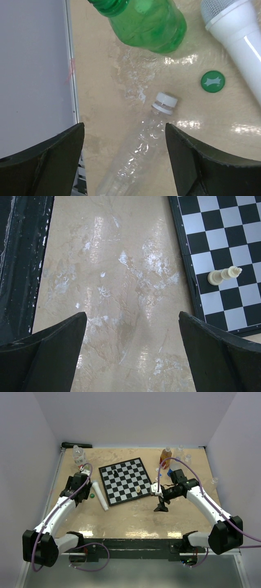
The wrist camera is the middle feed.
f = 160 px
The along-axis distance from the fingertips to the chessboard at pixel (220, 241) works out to 0.174 m.
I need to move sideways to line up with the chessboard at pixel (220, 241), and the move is 0.155 m right.
